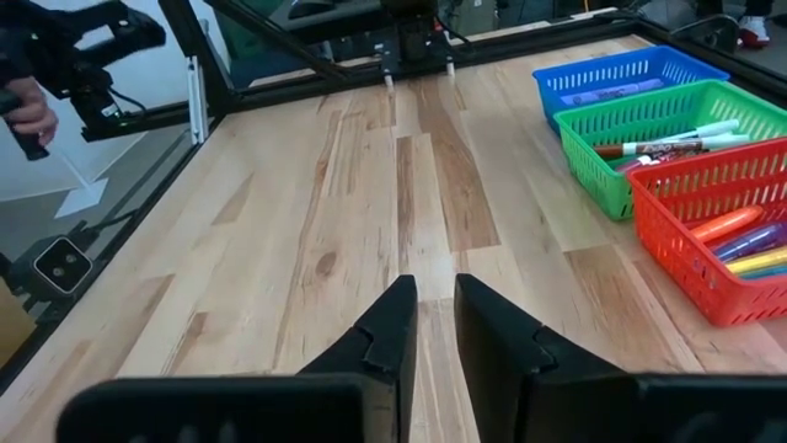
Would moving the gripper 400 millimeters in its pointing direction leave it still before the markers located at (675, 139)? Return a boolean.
False
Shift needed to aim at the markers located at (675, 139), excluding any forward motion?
232 millimeters right and 2 millimeters up.
